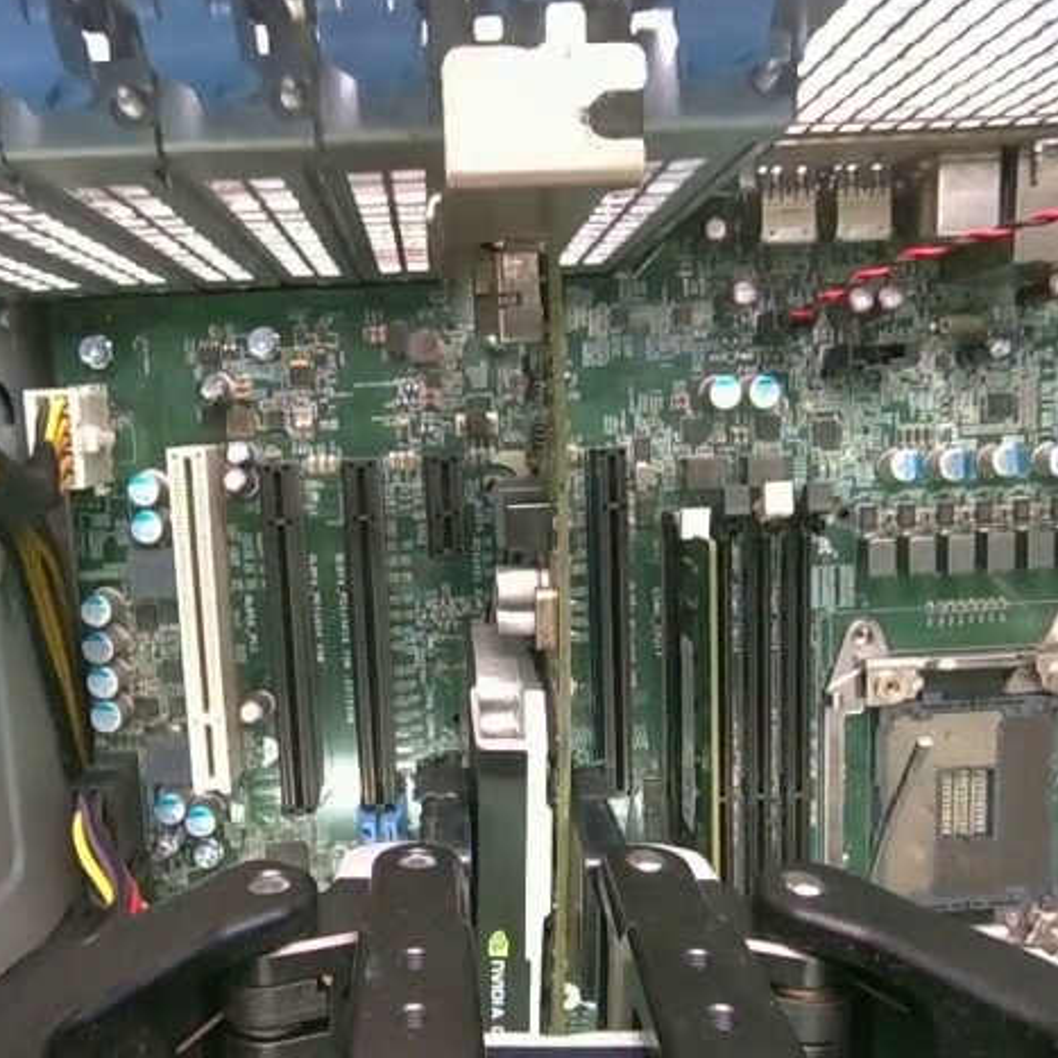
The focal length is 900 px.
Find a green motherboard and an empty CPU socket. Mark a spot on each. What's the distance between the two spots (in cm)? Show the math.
Green motherboard: at (397, 377), depth ≈ 22.6 cm
Empty CPU socket: at (963, 800), depth ≈ 23.9 cm
Difference in the image plane ≈ 18.9 cm
Depth difference = 23.9 - 22.6 = 1.3 cm
Straight-line distance = sqrt(difference in the image plane^2 + depth difference^2) = sqrt(18.9^2 + 1.3^2) = 18.9 cm
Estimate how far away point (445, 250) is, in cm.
18.2
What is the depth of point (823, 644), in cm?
23.5
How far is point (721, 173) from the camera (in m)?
0.14
